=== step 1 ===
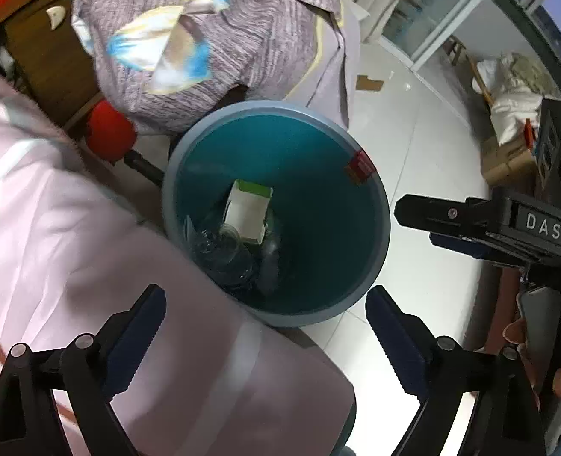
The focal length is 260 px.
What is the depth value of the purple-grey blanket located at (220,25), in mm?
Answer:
From the lens, the purple-grey blanket located at (220,25) is about 197 mm away.
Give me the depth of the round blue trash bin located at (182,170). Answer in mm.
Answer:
The camera is separated from the round blue trash bin located at (182,170) by 228 mm.
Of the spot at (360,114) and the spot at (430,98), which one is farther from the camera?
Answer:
Between the spot at (360,114) and the spot at (430,98), the one that lies farther from the camera is the spot at (430,98).
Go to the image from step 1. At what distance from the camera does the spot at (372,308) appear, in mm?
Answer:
The camera's distance to the spot at (372,308) comes out to 106 mm.
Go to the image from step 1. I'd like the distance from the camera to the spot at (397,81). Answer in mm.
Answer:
The camera is separated from the spot at (397,81) by 1117 mm.
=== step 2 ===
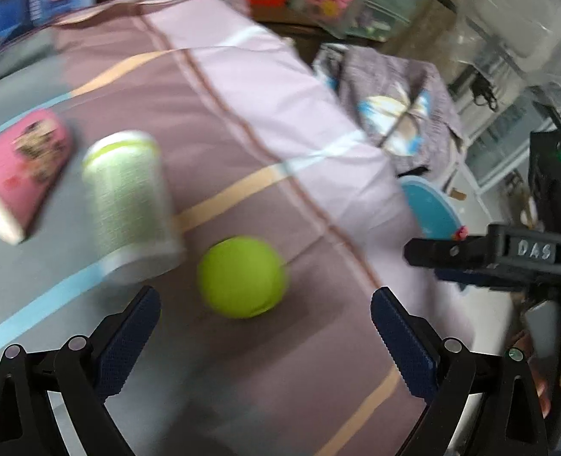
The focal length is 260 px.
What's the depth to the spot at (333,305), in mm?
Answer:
The photo places the spot at (333,305) at a depth of 194 mm.
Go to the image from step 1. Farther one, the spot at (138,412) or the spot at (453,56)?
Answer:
When the spot at (138,412) and the spot at (453,56) are compared by camera distance, the farther is the spot at (453,56).
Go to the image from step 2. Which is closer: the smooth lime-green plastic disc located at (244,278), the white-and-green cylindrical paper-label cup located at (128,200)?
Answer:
For the smooth lime-green plastic disc located at (244,278) versus the white-and-green cylindrical paper-label cup located at (128,200), closer to the camera is the white-and-green cylindrical paper-label cup.
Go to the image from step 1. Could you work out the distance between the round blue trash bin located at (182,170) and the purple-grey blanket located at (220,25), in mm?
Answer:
The direct distance between the round blue trash bin located at (182,170) and the purple-grey blanket located at (220,25) works out to 153 mm.
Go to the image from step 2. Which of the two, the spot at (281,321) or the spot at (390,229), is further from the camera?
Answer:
Checking the spot at (281,321) against the spot at (390,229), the farther from the camera turns out to be the spot at (390,229).
